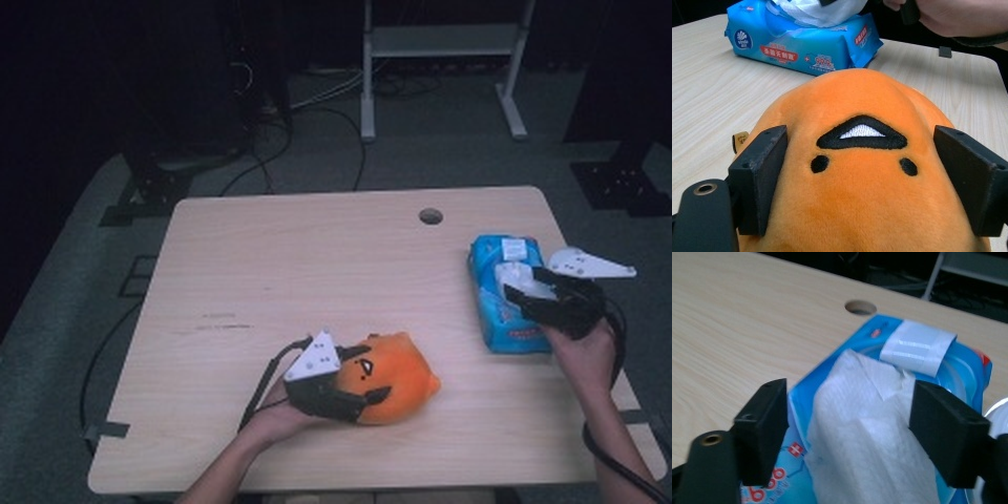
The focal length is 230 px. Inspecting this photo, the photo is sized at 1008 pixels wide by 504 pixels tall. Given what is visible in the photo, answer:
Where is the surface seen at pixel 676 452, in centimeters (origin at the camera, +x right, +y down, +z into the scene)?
(-12.9, 5.8, 17.2)

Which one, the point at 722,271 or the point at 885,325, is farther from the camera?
the point at 722,271

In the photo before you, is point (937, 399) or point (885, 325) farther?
point (885, 325)

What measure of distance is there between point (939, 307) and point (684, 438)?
0.382 metres

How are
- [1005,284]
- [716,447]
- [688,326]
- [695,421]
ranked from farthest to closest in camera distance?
[1005,284] > [688,326] > [695,421] > [716,447]

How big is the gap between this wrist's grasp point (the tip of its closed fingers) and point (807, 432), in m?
0.037

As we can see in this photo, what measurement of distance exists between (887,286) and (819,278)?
1.791 metres

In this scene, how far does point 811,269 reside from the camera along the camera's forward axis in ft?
1.457

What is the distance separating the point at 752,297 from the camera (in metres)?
0.349

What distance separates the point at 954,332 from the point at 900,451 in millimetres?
281

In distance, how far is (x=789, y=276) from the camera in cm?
41.4

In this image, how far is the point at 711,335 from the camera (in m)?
0.276

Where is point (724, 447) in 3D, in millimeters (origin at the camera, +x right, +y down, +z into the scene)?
(-30, 18, 59)

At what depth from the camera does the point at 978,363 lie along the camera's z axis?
0.164m

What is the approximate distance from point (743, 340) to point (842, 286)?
0.211 metres

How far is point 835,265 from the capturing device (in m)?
1.578

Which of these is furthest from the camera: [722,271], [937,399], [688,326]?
[722,271]

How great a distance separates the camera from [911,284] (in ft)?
6.887

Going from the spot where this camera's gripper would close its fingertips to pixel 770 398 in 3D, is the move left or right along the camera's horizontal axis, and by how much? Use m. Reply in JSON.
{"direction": "left", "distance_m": 0.027}

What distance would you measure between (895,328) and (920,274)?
2202mm

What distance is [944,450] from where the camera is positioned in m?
0.078

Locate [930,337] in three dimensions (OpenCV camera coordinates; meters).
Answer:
(0.060, -0.027, 0.155)

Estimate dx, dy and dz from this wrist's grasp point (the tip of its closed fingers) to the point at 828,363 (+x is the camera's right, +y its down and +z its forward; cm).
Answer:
(-1.1, -1.7, 5.2)

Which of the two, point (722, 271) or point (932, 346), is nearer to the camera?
point (932, 346)

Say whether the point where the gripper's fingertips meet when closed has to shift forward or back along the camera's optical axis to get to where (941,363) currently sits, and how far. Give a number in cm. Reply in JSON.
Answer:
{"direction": "forward", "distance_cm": 3.9}

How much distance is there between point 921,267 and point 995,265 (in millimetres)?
645

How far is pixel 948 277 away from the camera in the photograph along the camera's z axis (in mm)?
2003
